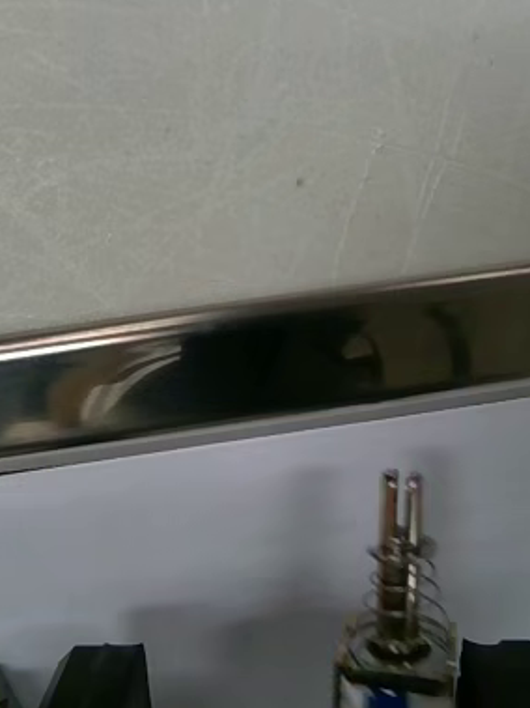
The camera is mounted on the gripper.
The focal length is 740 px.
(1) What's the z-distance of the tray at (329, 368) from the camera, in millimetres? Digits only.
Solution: 104
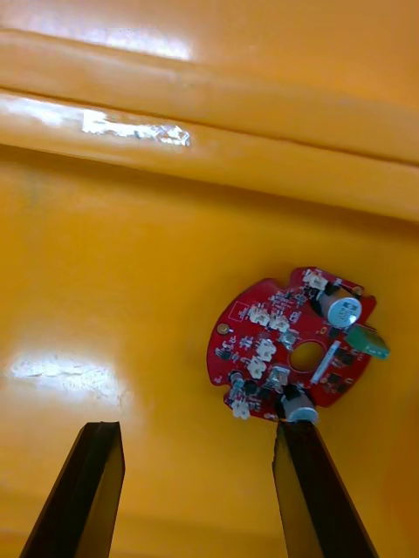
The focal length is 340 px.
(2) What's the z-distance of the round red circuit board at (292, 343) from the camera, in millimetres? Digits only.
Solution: 177
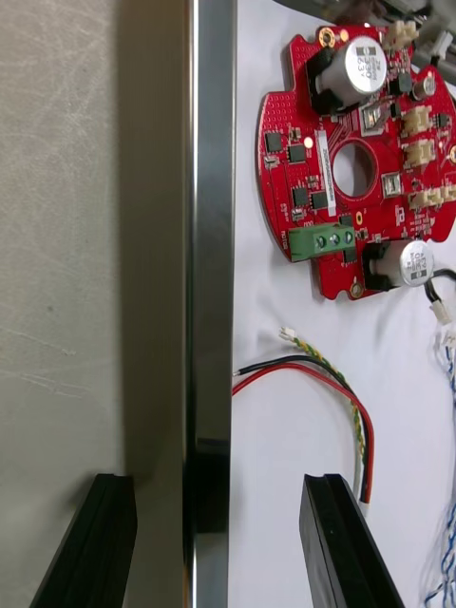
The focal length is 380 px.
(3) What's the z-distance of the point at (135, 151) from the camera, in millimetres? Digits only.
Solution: 98
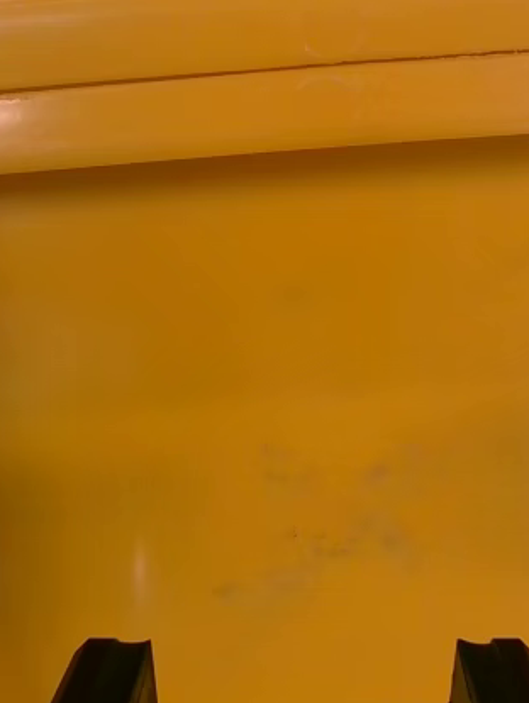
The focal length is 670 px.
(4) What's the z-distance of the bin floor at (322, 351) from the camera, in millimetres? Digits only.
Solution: 216
